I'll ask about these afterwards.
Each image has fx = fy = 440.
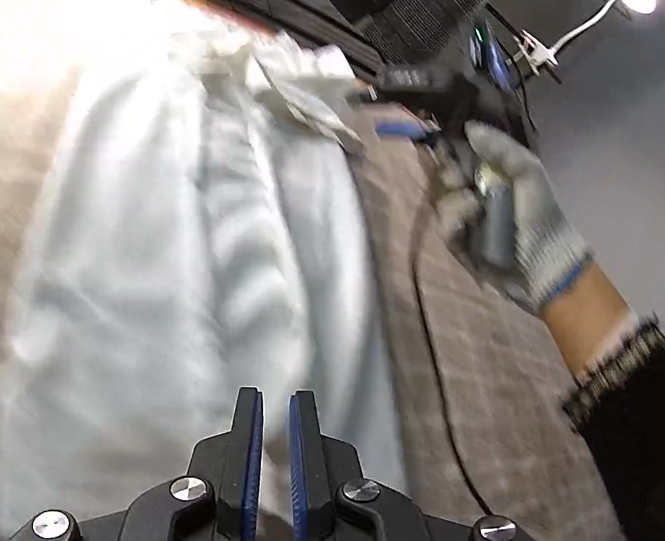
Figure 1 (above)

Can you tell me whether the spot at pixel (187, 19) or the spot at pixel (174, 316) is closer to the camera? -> The spot at pixel (174, 316) is closest.
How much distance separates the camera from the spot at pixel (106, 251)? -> The depth is 21.6 centimetres.
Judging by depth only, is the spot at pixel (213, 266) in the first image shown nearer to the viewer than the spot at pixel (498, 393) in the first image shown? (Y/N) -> Y
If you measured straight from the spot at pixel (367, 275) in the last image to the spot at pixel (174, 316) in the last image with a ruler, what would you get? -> Around 15.5 centimetres.
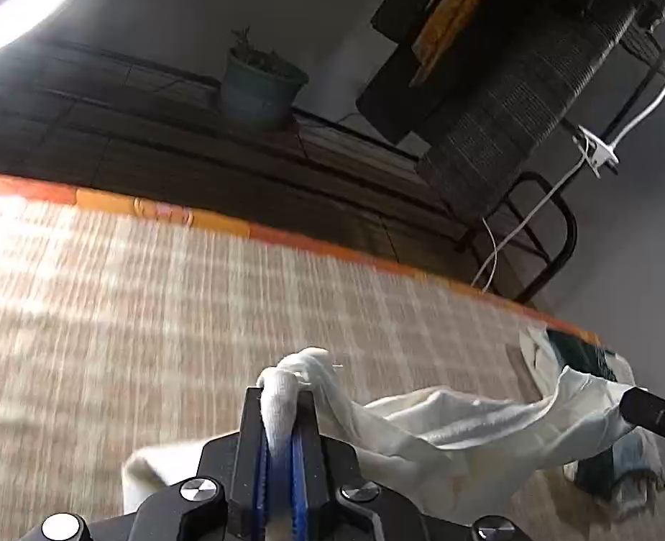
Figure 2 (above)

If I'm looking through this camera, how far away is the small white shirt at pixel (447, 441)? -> The small white shirt at pixel (447, 441) sits about 15.3 centimetres away.
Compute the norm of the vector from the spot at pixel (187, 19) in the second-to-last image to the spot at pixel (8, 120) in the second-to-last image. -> About 26.9 centimetres apart.
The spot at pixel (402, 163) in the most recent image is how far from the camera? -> It's roughly 103.5 centimetres from the lens.
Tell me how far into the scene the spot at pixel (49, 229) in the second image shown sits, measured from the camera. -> It's about 28.9 centimetres away.
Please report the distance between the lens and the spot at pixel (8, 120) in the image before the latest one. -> The depth is 22.0 centimetres.
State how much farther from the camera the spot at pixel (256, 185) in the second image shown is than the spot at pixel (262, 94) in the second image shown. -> I'd say 36.6 centimetres.
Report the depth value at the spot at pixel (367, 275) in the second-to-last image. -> Somewhere near 33.0 centimetres.
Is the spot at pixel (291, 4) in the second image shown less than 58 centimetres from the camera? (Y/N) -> N
